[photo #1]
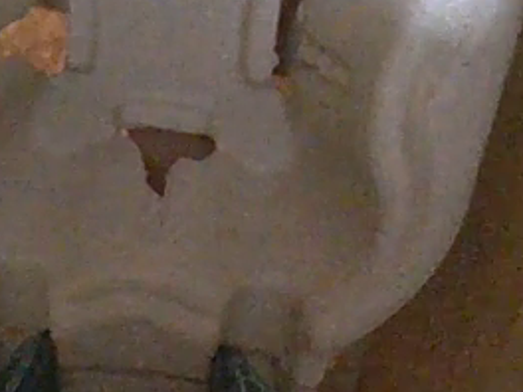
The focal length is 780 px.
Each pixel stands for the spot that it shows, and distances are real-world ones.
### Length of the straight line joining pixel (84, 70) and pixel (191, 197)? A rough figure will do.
About 27 mm.

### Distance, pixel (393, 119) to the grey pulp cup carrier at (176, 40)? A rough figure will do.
About 36 mm.

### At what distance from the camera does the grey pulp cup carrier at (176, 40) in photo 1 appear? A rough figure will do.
About 126 mm.

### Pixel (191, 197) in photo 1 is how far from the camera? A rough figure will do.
About 131 mm.

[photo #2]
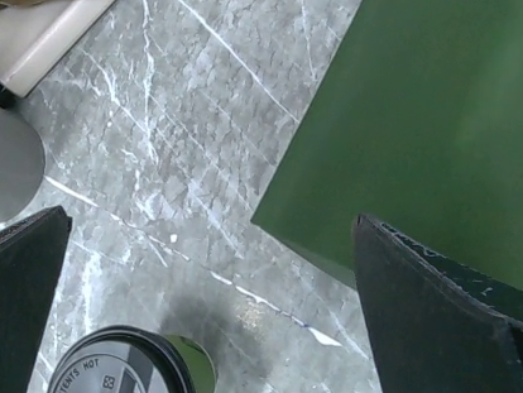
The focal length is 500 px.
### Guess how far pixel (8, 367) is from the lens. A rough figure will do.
About 110 mm.

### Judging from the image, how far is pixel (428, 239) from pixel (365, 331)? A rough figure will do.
About 195 mm.

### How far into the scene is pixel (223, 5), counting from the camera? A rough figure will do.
About 439 mm.

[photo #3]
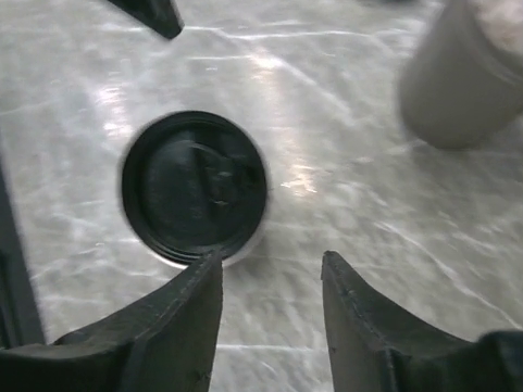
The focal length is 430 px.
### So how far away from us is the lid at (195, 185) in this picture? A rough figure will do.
About 269 mm.

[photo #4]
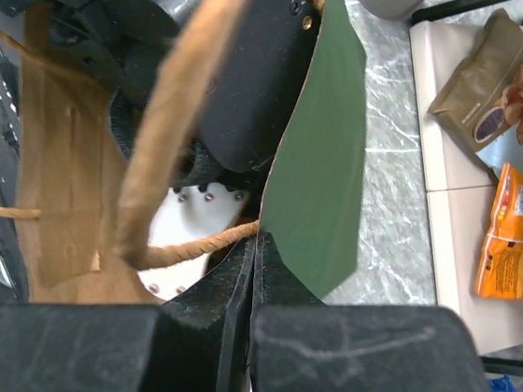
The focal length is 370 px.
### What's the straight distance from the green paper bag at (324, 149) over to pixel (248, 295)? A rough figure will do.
About 90 mm.

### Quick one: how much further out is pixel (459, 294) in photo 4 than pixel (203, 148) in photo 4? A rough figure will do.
About 368 mm.

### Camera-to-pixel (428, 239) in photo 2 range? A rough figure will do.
About 195 mm.

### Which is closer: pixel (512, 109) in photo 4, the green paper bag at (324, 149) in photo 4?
The green paper bag at (324, 149) in photo 4.

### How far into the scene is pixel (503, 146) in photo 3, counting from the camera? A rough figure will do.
About 377 mm.

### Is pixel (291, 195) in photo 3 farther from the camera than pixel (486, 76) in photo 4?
No.

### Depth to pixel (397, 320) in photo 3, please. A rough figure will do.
About 85 mm.

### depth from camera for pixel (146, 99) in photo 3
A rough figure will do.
About 401 mm.

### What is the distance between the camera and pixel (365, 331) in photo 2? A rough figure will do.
About 372 mm.

